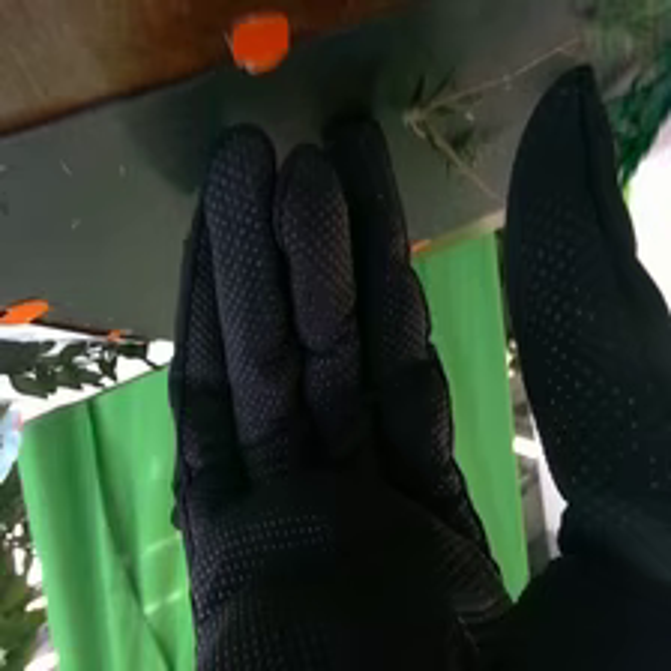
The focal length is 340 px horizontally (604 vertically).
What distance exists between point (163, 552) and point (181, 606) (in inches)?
5.58

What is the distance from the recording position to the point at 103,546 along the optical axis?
1320 mm

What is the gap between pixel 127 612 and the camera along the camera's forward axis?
4.322ft

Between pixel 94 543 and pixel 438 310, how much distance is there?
149.1cm

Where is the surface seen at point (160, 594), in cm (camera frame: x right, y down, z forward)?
(-71.5, 58.9, 134.5)

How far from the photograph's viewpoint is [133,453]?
1.361m

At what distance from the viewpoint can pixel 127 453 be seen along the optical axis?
1.359m

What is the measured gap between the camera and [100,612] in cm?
130.0

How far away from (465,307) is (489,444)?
14.02 inches

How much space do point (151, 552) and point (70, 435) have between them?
40.6cm

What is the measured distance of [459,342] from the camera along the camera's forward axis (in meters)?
1.475

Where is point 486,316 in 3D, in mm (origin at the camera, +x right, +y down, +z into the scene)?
(670, -44, 1529)

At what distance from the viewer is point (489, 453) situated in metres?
1.477

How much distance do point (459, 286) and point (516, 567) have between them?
2.422 feet

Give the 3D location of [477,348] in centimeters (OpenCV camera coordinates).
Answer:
(61.8, 3.9, 150.1)

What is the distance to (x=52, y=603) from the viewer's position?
4.172 feet

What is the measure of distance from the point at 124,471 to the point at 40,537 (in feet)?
1.000

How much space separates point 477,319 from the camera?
1.512 meters
